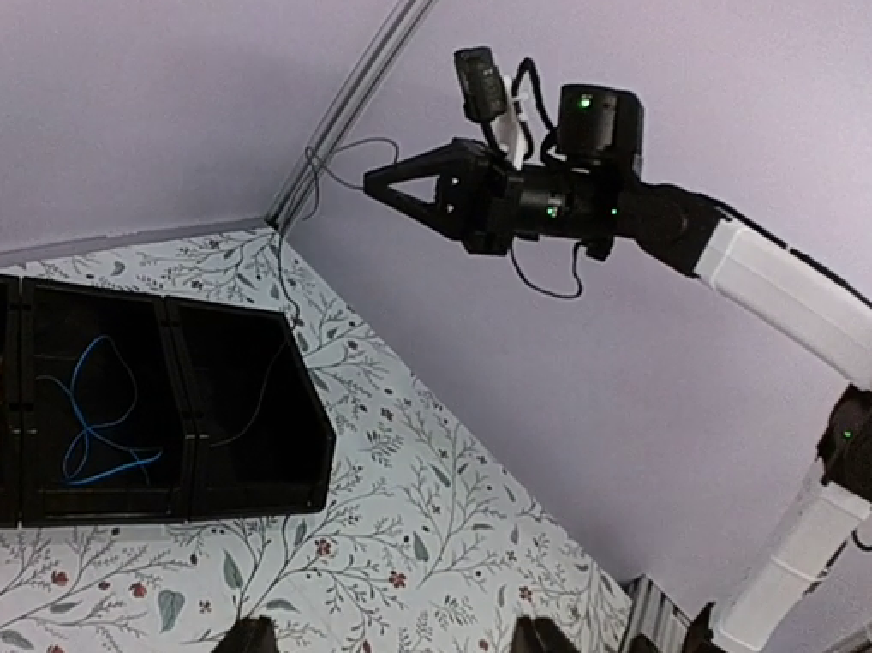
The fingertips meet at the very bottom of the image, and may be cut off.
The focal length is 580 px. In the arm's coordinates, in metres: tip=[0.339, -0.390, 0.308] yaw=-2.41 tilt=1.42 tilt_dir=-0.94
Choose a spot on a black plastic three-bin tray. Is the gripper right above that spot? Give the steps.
Black plastic three-bin tray: pixel (189, 413)
Going straight down, the gripper lands: below the image
Error right in the image ≈ -0.025 m
Error up in the image ≈ 0.243 m
Image right, in the arm's axes = (cos(yaw), sin(yaw)) = (cos(-2.41), sin(-2.41)) = (-0.744, -0.668)
Image up, in the arm's axes = (-sin(yaw), cos(yaw)) = (0.668, -0.744)
Move = error right · image right + error up · image up = -0.025 · (-0.744, -0.668) + 0.243 · (0.668, -0.744) = (0.181, -0.164) m
New position = tip + move = (0.339, -0.390) + (0.181, -0.164) = (0.520, -0.554) m
Length of the move = √(0.181² + (-0.164)²) = 0.244 m
Lined up (within 0.02 m)? 0.244 ≥ 0.02, so no
